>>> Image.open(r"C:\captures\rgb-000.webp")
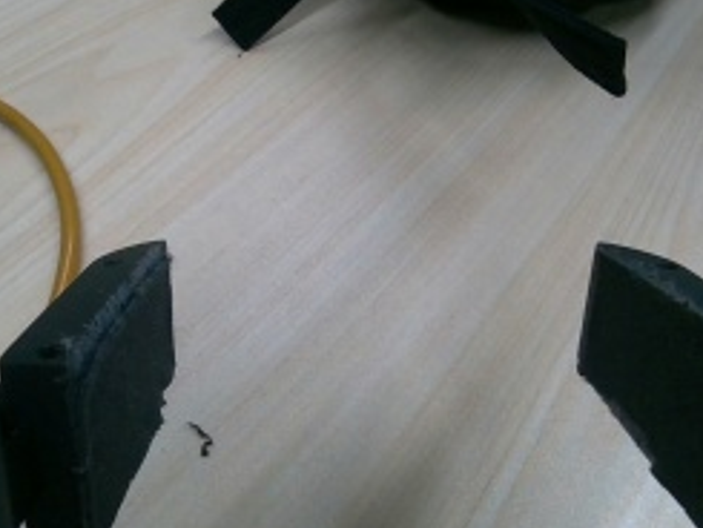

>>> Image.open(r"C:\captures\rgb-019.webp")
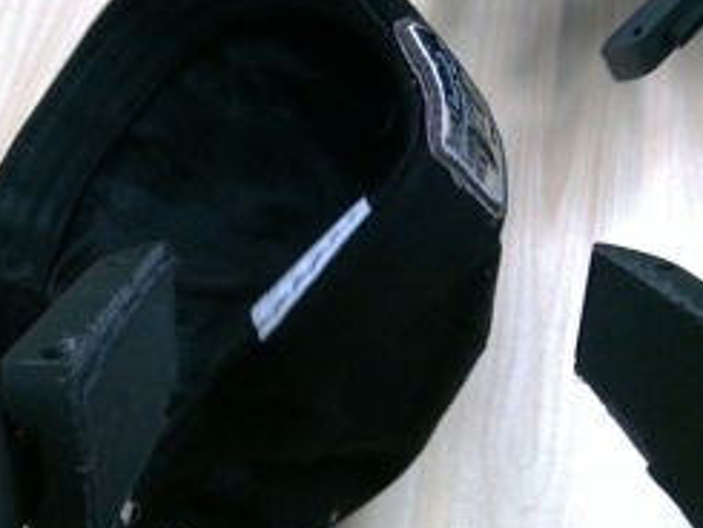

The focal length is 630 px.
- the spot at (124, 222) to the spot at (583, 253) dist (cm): 18.1
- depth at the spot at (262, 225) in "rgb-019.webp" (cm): 23.6
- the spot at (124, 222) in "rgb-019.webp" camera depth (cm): 23.5
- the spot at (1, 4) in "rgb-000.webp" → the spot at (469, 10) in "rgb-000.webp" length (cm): 17.0
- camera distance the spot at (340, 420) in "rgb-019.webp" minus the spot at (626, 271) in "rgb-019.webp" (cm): 5.9
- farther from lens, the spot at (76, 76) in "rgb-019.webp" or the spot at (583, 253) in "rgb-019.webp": spot at (583, 253) in "rgb-019.webp"
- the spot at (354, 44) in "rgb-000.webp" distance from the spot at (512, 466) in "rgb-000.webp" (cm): 14.6
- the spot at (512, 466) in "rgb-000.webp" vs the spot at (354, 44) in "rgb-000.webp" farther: spot at (354, 44) in "rgb-000.webp"
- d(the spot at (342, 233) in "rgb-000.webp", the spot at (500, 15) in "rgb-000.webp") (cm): 11.7
